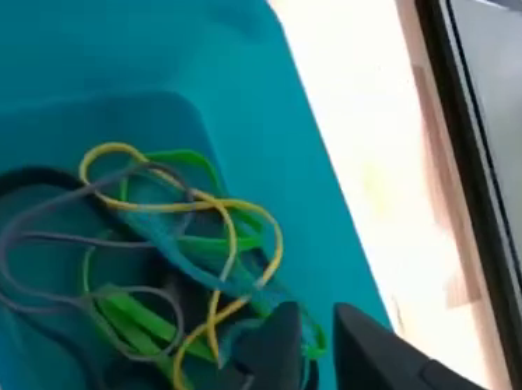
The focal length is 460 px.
The approach depth from the fingertips to the blue bin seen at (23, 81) is about 3.2 inches.
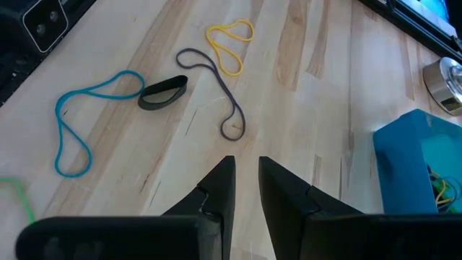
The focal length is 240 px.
The approach depth from the fingertips to the blue bin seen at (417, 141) is about 7.0 inches.
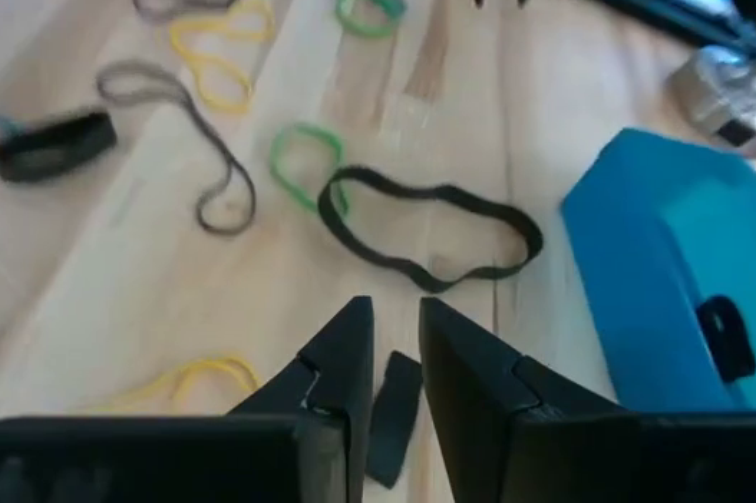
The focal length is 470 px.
The approach depth from the fingertips to the blue bin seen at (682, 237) is about 9.7 inches.
